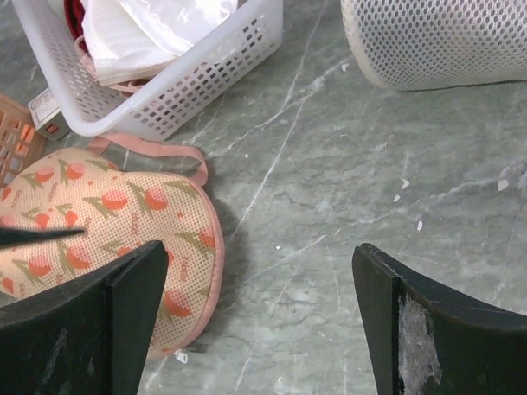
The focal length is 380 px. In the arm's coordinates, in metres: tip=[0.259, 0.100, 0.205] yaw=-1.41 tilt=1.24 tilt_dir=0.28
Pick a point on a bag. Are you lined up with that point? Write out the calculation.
Bag: at (135, 207)
Going straight down, the gripper lands at: (340, 301)
Offset right in the picture ~ -0.189 m
Offset up in the picture ~ 0.090 m
Picture right, in the arm's axes = (cos(yaw), sin(yaw)) = (cos(-1.41), sin(-1.41)) = (0.160, -0.987)
Picture up, in the arm's axes = (-sin(yaw), cos(yaw)) = (0.987, 0.160)
Move = offset right * picture right + offset up * picture up = -0.189 * (0.160, -0.987) + 0.090 * (0.987, 0.160) = (0.059, 0.201) m
Target = tip + move = (0.259, 0.100) + (0.059, 0.201) = (0.318, 0.301) m
Length of the move = sqrt(0.059**2 + 0.201**2) = 0.209 m
Lined up (within 0.02 m)? 0.209 >= 0.02, so no
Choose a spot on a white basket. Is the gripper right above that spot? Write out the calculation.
White basket: at (163, 105)
Going straight down, the gripper lands at: (340, 301)
Offset right in the picture ~ -0.158 m
Offset up in the picture ~ 0.191 m
Picture right, in the arm's axes = (cos(yaw), sin(yaw)) = (cos(-1.41), sin(-1.41)) = (0.160, -0.987)
Picture up, in the arm's axes = (-sin(yaw), cos(yaw)) = (0.987, 0.160)
Move = offset right * picture right + offset up * picture up = -0.158 * (0.160, -0.987) + 0.191 * (0.987, 0.160) = (0.163, 0.187) m
Target = tip + move = (0.259, 0.100) + (0.163, 0.187) = (0.422, 0.287) m
Length of the move = sqrt(0.163**2 + 0.187**2) = 0.248 m
Lined up (within 0.02 m)? 0.248 >= 0.02, so no
